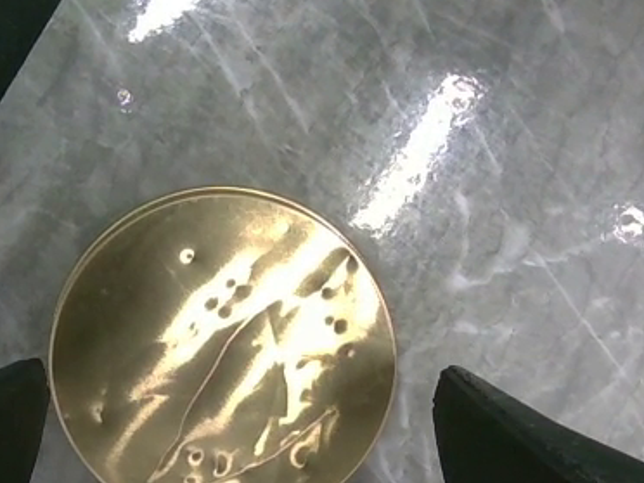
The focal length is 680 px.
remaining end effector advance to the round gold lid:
1.3 centimetres
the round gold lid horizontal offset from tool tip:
left by 0.3 centimetres
